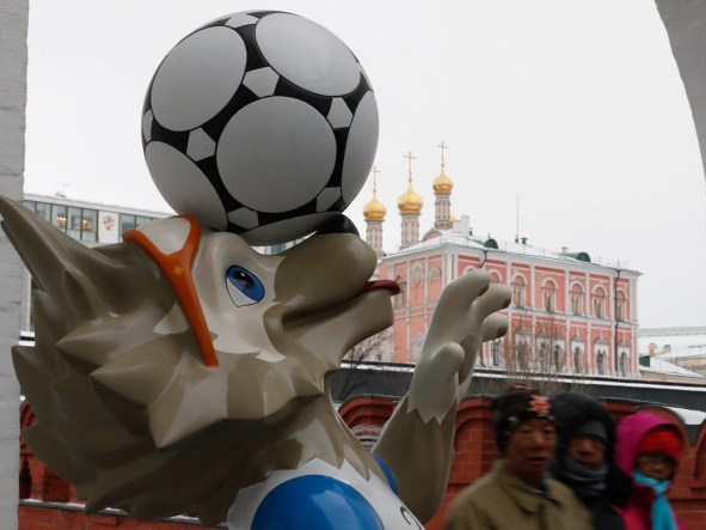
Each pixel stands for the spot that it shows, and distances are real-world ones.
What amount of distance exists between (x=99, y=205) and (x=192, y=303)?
168ft

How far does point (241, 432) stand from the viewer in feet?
8.08

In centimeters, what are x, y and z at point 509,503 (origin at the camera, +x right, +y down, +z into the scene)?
(36, 54, 272)

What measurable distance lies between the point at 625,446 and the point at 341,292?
900 mm

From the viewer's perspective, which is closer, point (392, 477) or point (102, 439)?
point (102, 439)

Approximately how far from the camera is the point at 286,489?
8.28ft

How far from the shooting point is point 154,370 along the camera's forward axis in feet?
8.00

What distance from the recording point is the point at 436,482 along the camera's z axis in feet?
10.3

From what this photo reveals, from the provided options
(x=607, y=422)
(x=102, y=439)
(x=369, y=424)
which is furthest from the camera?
(x=369, y=424)

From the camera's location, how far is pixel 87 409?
8.37 feet

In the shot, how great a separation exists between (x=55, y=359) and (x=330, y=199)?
74 centimetres

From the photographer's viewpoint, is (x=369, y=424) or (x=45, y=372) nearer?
(x=45, y=372)

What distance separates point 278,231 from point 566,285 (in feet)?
184

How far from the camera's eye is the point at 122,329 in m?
2.52

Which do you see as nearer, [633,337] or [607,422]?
[607,422]

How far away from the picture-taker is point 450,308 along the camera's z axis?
3.14 m

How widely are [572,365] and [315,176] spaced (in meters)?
54.2

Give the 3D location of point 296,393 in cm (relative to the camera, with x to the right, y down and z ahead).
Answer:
(-12, 27, 253)

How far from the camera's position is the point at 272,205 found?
2.78 m

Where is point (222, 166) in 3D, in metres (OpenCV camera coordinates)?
(-0.30, -0.22, 2.71)

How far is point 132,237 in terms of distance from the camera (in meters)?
2.61

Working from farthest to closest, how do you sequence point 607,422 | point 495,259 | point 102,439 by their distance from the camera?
point 495,259
point 607,422
point 102,439

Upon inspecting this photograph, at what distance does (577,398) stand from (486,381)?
15441mm
